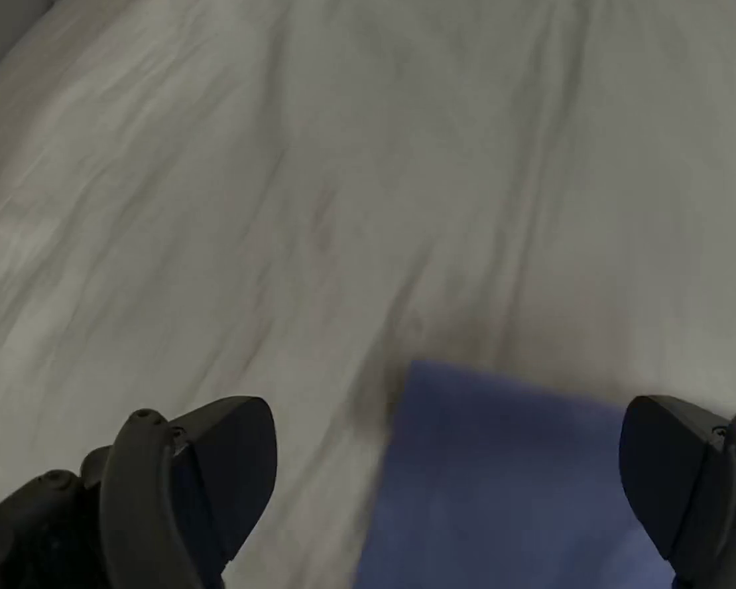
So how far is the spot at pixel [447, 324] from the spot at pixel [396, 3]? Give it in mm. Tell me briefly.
228 millimetres
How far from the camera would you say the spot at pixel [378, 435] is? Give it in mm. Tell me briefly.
About 139 millimetres.
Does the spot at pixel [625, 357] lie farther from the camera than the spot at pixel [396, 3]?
no
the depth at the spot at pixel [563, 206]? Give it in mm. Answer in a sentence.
That's 164 millimetres.
